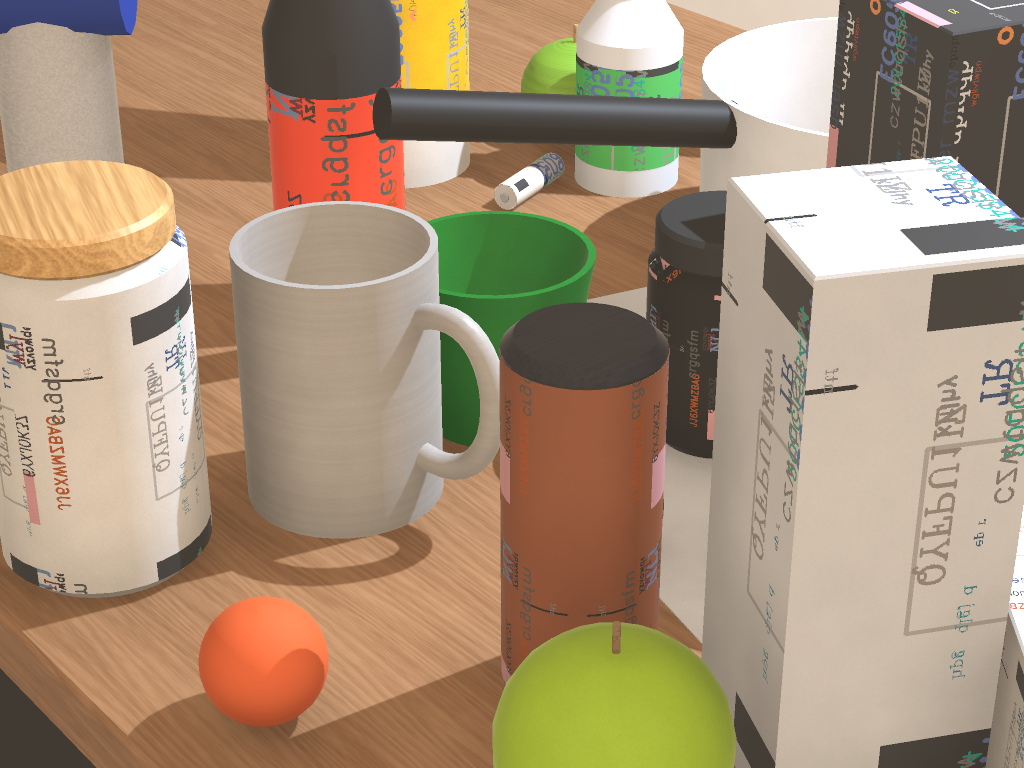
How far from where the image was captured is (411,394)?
2.430 feet

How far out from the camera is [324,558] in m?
0.745

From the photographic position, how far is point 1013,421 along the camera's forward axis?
1.825 feet

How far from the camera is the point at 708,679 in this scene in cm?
58.7

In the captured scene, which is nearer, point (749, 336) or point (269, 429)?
point (749, 336)

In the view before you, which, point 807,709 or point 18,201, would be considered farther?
point 18,201

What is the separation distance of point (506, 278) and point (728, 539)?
257 mm

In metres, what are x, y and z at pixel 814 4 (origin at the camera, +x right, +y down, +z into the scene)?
(0.223, -0.279, 1.454)

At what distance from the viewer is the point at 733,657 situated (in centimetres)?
62.6

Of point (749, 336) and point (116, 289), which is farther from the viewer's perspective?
point (116, 289)

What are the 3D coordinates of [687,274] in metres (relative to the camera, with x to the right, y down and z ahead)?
(0.069, -0.043, 0.771)

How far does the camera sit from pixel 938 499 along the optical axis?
563 millimetres

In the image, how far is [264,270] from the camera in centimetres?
76.8

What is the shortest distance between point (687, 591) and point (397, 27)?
0.951 feet

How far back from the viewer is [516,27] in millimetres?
1281

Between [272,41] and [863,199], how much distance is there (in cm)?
36.1

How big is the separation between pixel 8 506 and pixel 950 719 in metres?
0.338
